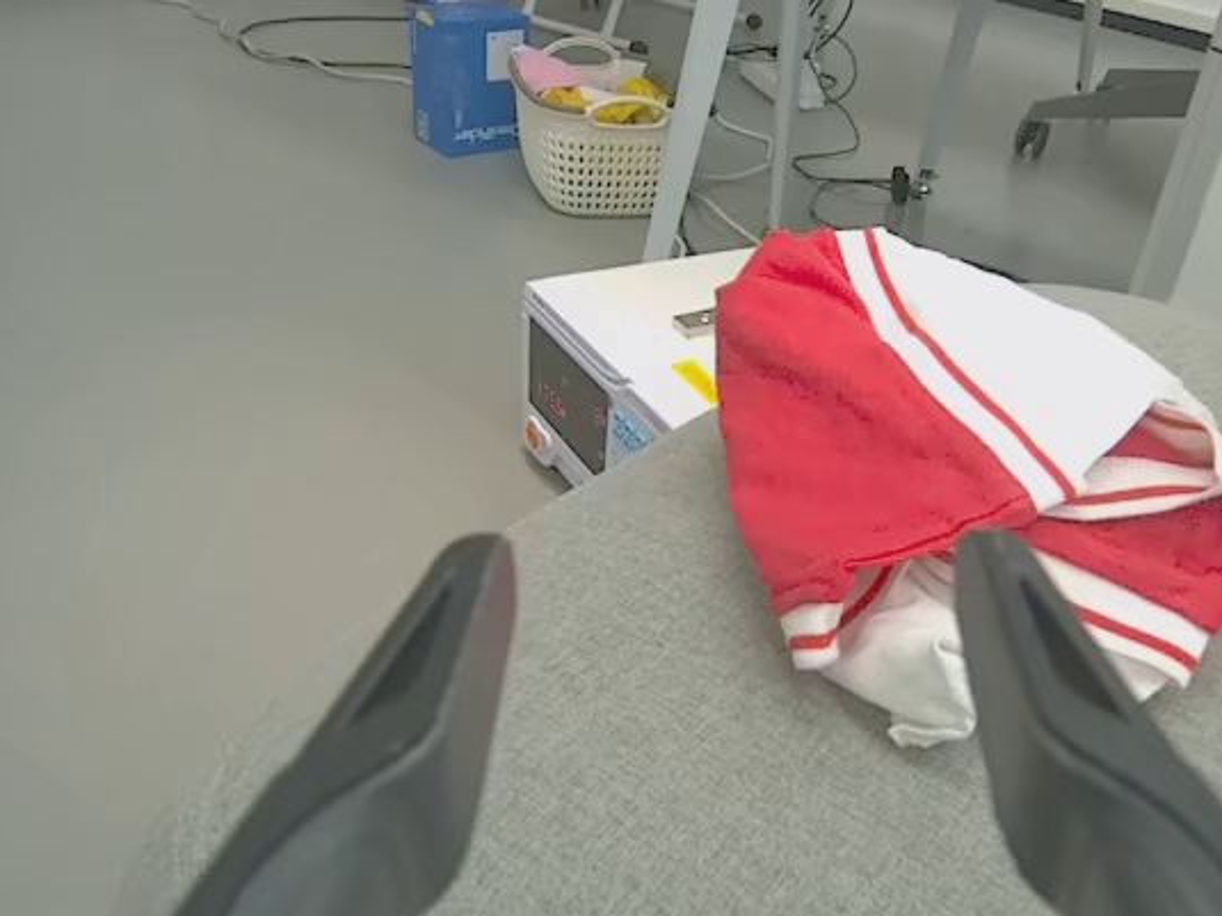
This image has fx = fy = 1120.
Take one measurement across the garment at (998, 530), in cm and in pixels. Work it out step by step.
Real span ≈ 17.7 cm
Opposite edges: (716, 318), (1191, 675)
Span in the image = sqrt((1191 - 716)^2 + (675 - 318)^2) = 594 px
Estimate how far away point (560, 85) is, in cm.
150.6
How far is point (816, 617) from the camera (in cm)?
27.1
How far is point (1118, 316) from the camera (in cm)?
51.5
